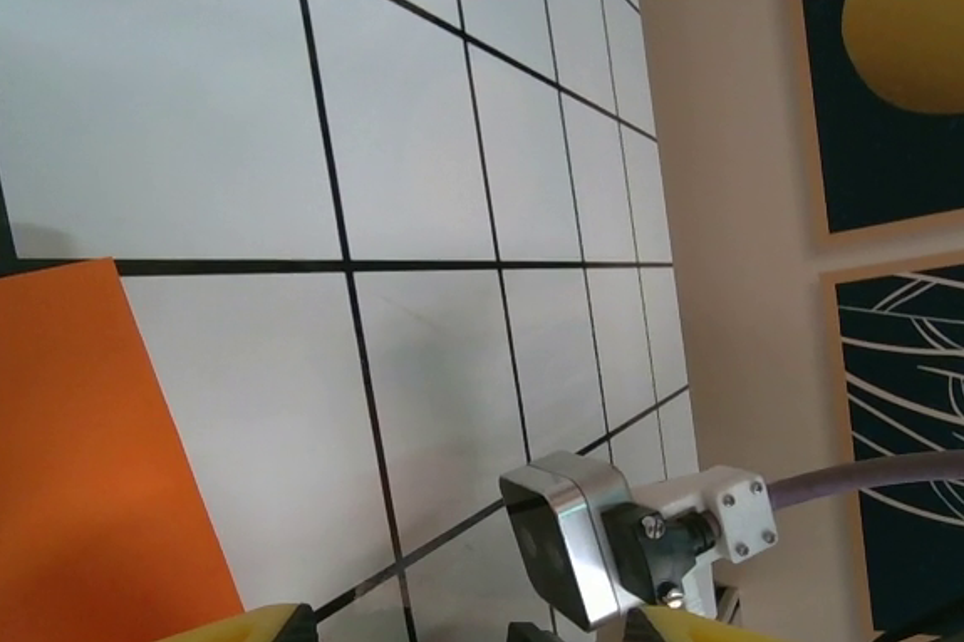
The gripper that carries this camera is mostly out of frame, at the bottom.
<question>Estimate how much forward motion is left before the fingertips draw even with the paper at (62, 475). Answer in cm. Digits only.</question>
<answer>3.9</answer>
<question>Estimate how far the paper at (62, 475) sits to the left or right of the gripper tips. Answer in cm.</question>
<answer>left 7.9</answer>
